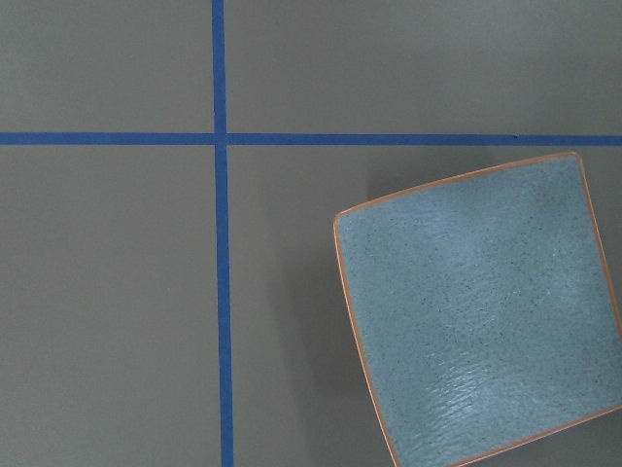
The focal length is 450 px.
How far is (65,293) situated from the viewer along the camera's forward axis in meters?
0.364

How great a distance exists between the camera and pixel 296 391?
386mm

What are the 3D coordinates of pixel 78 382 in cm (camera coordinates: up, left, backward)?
(-11.9, 18.8, -36.3)

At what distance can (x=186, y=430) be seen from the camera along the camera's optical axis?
1.225ft

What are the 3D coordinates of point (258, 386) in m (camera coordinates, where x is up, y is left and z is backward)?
(-0.128, 0.045, -0.382)

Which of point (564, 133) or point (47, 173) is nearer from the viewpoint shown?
point (47, 173)

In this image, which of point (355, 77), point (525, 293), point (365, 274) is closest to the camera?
point (365, 274)

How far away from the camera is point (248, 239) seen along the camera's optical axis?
0.385 meters

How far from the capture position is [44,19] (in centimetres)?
37.0

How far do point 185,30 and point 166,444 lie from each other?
34.7cm

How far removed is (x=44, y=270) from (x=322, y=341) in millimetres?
235

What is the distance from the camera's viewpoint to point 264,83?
392mm

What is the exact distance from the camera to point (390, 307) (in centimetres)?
34.2

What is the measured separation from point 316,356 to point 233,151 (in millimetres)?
190

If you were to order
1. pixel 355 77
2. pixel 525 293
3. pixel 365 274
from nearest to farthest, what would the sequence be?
pixel 365 274, pixel 525 293, pixel 355 77

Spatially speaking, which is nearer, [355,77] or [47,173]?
[47,173]

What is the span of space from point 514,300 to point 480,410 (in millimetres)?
90

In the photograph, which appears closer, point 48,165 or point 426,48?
point 48,165

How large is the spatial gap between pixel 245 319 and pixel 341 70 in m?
0.234

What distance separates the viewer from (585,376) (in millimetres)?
358

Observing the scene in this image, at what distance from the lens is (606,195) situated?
1.414 feet

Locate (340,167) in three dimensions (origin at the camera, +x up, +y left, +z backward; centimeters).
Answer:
(6.0, -2.6, -39.8)
